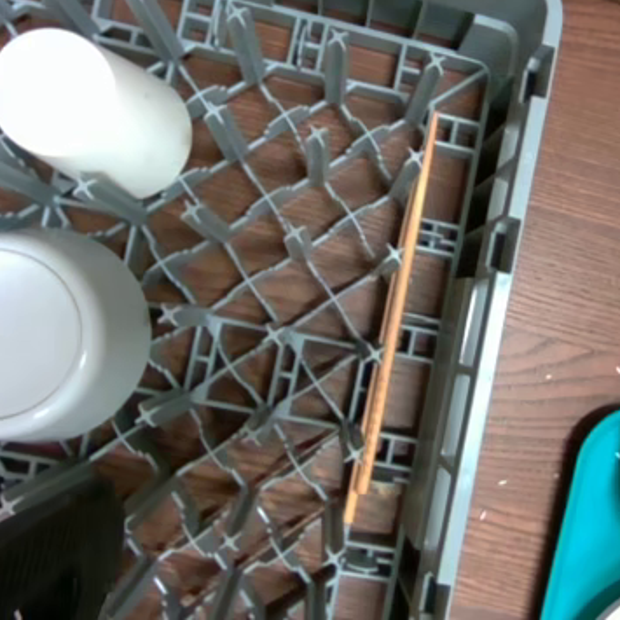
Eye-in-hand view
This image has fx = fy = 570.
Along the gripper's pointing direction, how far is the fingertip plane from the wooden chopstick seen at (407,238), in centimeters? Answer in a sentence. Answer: The approach depth from the fingertips to the wooden chopstick seen at (407,238) is about 24.5 cm.
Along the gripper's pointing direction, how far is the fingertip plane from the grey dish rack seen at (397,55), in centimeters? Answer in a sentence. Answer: The approach depth from the fingertips to the grey dish rack seen at (397,55) is about 34.7 cm.
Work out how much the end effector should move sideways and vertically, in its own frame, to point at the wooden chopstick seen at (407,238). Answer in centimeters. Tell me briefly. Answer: Shift 0.7 cm right and 3.8 cm down.
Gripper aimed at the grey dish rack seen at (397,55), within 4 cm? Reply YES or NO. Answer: NO
